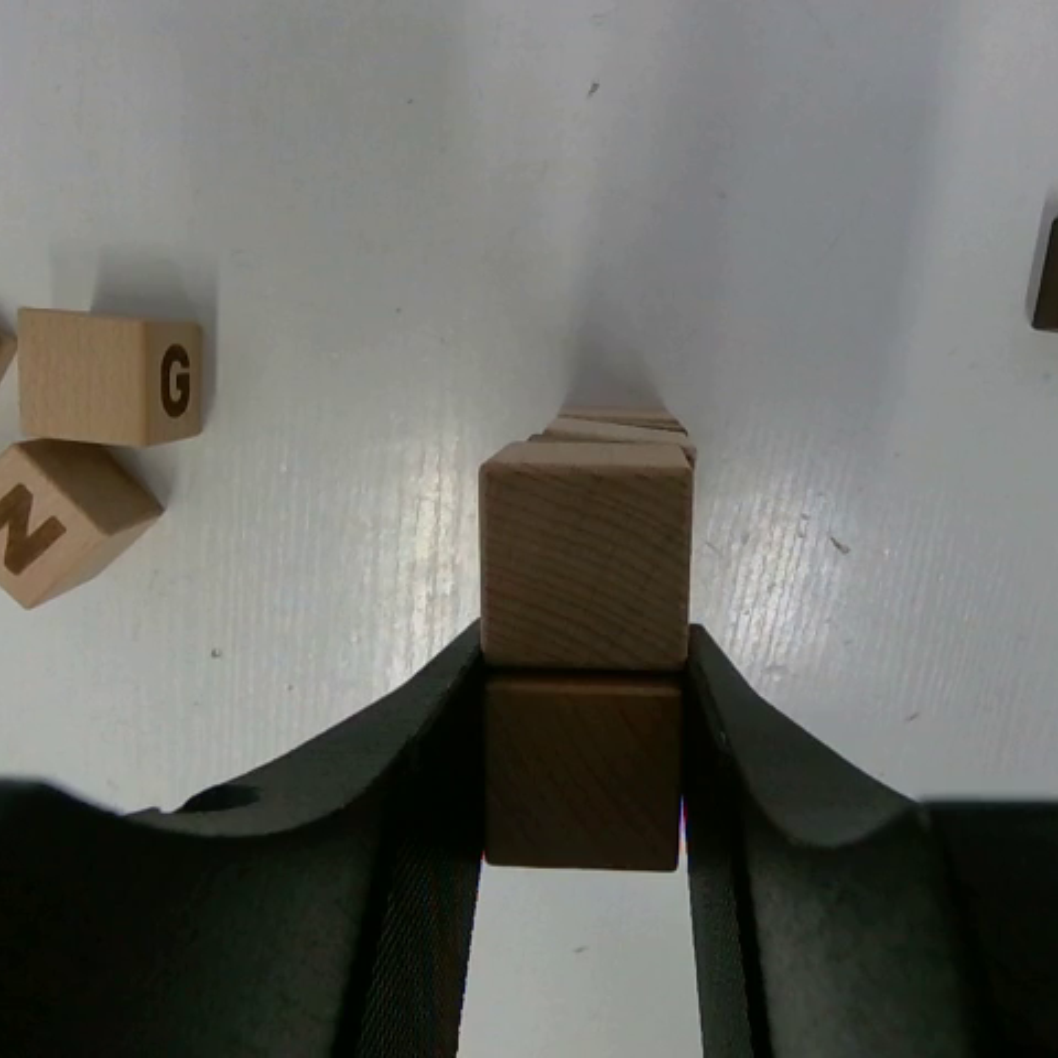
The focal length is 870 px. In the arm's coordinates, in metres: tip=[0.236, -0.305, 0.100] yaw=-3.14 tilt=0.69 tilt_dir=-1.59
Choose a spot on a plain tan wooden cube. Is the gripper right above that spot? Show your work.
Plain tan wooden cube: at (583, 772)
Spot straight below the gripper: (588, 636)
Gap right in the image ≈ 0.000 m
Gap up in the image ≈ -0.012 m
Image right, in the arm's axes = (cos(yaw), sin(yaw)) = (cos(-3.14), sin(-3.14)) = (-1.000, -0.002)
Image up, in the arm's axes = (-sin(yaw), cos(yaw)) = (0.002, -1.000)
Move = gap right · image right + gap up · image up = 0.000 · (-1.000, -0.002) + (-0.012) · (0.002, -1.000) = (0.000, 0.012) m
Target = tip + move = (0.236, -0.305) + (0.000, 0.012) = (0.236, -0.293) m
Length of the move = √(0.000² + 0.012²) = 0.012 m
Lined up (within 0.02 m)? 0.012 < 0.02, so yes
